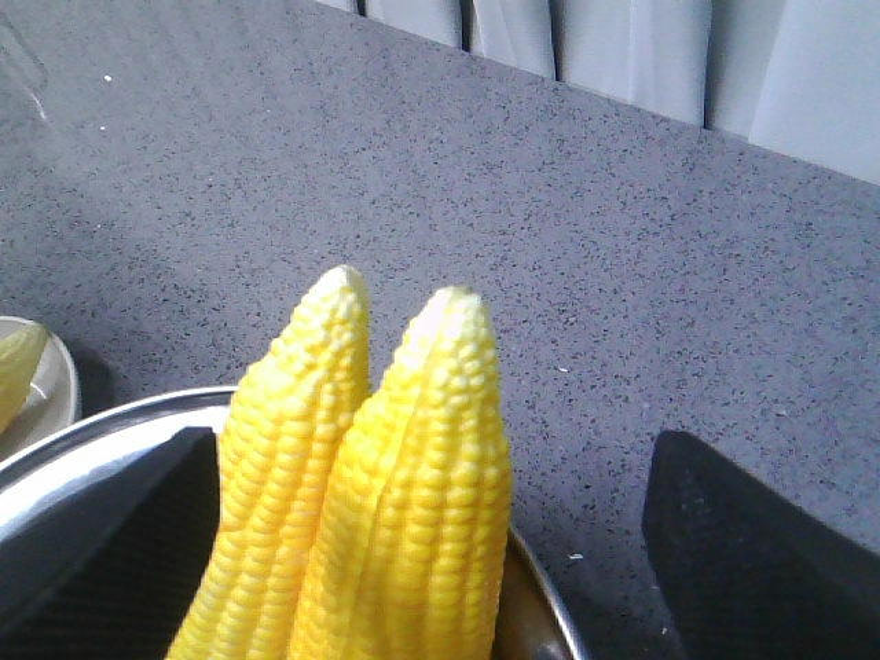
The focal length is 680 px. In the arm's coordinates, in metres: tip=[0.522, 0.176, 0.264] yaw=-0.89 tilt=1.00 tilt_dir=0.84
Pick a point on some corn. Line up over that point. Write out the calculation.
Corn: at (402, 583)
Spot straight below the gripper: (465, 525)
Offset right in the picture ≈ -0.015 m
Offset up in the picture ≈ -0.010 m
Picture right, in the arm's axes = (cos(yaw), sin(yaw)) = (cos(-0.89), sin(-0.89)) = (0.629, -0.777)
Picture up, in the arm's axes = (-sin(yaw), cos(yaw)) = (0.777, 0.629)
Move = offset right × picture right + offset up × picture up = -0.015 × (0.629, -0.777) + (-0.010) × (0.777, 0.629) = (-0.017, 0.005) m
Goal = tip + move = (0.522, 0.176) + (-0.017, 0.005) = (0.505, 0.181) m
Length of the move = √((-0.017)² + 0.005²) = 0.018 m
Lined up before moving (within 0.02 m)? 0.018 < 0.02, so yes
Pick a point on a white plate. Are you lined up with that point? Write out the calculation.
White plate: at (50, 409)
Spot straight below the gripper: (465, 525)
Offset right in the picture ≈ -0.272 m
Offset up in the picture ≈ 0.136 m
Picture right, in the arm's axes = (cos(yaw), sin(yaw)) = (cos(-0.89), sin(-0.89)) = (0.629, -0.777)
Picture up, in the arm's axes = (-sin(yaw), cos(yaw)) = (0.777, 0.629)
Move = offset right × picture right + offset up × picture up = -0.272 × (0.629, -0.777) + 0.136 × (0.777, 0.629) = (-0.065, 0.297) m
Goal = tip + move = (0.522, 0.176) + (-0.065, 0.297) = (0.457, 0.473) m
Length of the move = √((-0.065)² + 0.297²) = 0.304 m
Lined up (within 0.02 m)? 0.304 ≥ 0.02, so no
